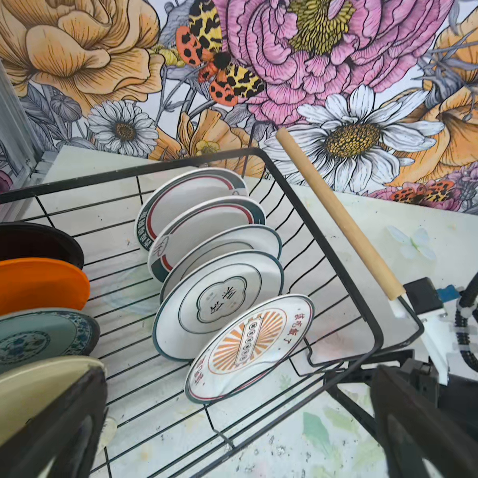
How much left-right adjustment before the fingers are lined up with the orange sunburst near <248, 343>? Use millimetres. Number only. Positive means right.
12

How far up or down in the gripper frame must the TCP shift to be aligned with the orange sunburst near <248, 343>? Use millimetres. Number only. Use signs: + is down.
162

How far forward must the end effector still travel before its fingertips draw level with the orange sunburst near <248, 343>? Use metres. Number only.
0.162

